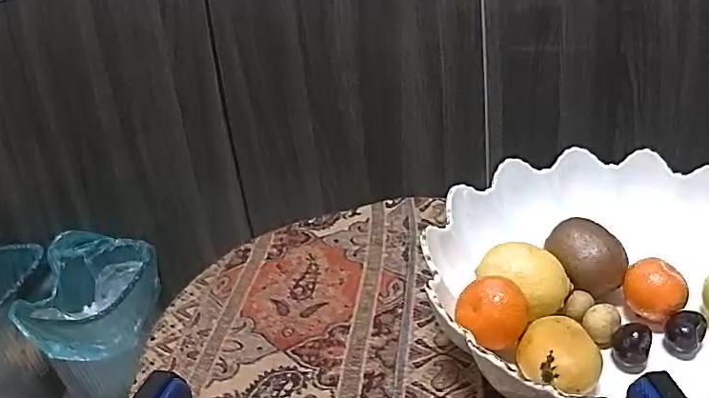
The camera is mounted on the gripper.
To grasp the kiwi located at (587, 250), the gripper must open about 6.1 centimeters.
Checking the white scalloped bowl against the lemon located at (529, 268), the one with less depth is the lemon.
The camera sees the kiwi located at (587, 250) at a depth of 39.3 centimeters.
